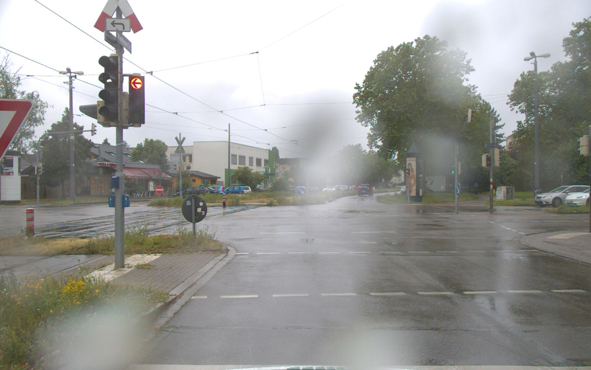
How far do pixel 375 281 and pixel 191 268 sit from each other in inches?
129

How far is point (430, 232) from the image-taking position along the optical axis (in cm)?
1578

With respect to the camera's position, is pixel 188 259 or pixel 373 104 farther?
pixel 373 104

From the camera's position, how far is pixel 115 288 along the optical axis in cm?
620

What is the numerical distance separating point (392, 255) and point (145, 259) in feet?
16.7

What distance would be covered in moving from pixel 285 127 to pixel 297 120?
3876 millimetres

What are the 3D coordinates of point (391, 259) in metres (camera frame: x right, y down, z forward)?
(1.83, 1.49, 10.01)

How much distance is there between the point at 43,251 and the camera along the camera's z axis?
1077cm

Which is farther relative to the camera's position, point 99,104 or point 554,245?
point 554,245

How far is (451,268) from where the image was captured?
900 centimetres

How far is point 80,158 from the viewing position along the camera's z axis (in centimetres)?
4942

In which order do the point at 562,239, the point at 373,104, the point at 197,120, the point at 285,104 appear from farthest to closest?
the point at 373,104 > the point at 285,104 > the point at 562,239 > the point at 197,120

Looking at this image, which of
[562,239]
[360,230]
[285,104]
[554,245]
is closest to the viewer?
[554,245]

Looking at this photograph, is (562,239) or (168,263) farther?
(562,239)

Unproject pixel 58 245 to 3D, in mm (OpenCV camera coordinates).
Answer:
(-5727, 1439, 11779)

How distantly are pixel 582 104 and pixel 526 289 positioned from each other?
4133cm

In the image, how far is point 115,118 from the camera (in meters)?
8.44

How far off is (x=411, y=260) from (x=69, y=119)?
47.5m

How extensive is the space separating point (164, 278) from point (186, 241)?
352 centimetres

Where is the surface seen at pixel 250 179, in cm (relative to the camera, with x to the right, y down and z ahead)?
(-783, -36, 7788)

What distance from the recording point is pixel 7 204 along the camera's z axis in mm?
40396

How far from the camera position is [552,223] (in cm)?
1859

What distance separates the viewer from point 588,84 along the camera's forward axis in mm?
38795
